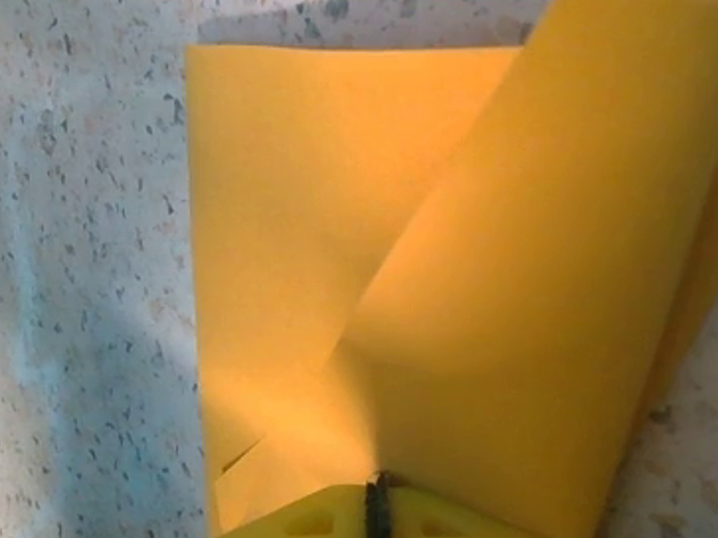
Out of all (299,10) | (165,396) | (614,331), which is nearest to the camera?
(614,331)

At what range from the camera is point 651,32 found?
0.060 meters

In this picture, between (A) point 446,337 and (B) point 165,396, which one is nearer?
(A) point 446,337

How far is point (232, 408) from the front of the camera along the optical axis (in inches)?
4.54

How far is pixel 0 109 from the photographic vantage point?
0.162 m

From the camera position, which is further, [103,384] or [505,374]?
[103,384]

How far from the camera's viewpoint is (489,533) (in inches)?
3.04

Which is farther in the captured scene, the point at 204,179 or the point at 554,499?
the point at 204,179

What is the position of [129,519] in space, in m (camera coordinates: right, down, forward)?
(-0.045, 0.049, 0.154)

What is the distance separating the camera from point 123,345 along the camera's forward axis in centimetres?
14.1

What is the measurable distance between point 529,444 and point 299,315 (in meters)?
0.035

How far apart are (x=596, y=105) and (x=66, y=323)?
4.93 inches

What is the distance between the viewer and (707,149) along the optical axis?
59mm

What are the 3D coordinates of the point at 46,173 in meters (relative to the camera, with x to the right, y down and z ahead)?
(-0.061, -0.019, 0.151)

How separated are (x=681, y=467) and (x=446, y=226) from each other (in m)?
0.031

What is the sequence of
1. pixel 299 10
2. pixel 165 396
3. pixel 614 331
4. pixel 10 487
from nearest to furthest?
pixel 614 331
pixel 299 10
pixel 165 396
pixel 10 487

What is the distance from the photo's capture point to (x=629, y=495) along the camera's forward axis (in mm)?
73

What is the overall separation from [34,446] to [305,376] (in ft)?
0.369

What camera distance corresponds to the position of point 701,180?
0.060 metres

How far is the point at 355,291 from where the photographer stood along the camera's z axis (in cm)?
9.1

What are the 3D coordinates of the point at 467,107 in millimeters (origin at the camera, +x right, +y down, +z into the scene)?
(11, -16, 75)

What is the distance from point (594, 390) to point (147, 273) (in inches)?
3.25
